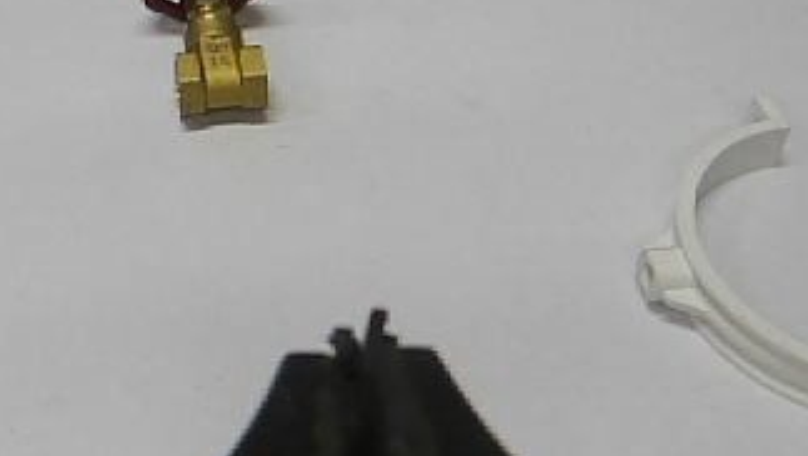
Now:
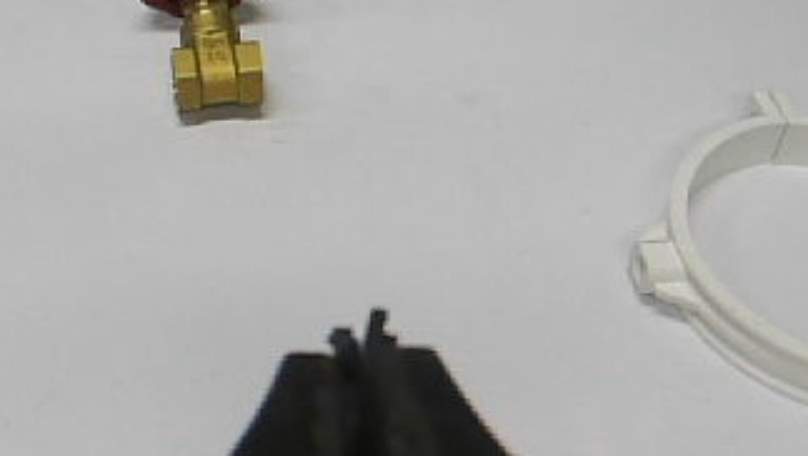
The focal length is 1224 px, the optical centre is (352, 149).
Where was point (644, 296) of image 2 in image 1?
[652, 304]
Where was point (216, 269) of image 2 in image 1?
[220, 274]
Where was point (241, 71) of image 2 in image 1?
[245, 75]
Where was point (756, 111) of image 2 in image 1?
[760, 116]
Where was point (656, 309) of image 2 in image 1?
[665, 316]
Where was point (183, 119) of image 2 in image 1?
[187, 123]
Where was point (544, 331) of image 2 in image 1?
[550, 337]
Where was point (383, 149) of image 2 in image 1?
[388, 153]
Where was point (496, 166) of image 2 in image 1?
[501, 171]
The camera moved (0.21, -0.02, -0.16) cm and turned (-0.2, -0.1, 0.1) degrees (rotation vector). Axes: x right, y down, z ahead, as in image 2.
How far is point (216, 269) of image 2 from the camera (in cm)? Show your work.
In image 1: (220, 274)
Lens distortion: small
Corrected for the turn = (220, 274) rotated by (0.2, 0.1, -0.1) degrees = (222, 270)
Disparity in x = 222 − 216 = 6 px, too small to triangulate
Depth by eye ≈ 41.9 cm
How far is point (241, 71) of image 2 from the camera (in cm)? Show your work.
In image 1: (245, 75)
Lens distortion: small
Corrected for the turn = (245, 75) rotated by (0.2, 0.1, -0.1) degrees = (247, 71)
Disparity in x = 247 − 241 = 6 px, too small to triangulate
Depth by eye ≈ 46.2 cm
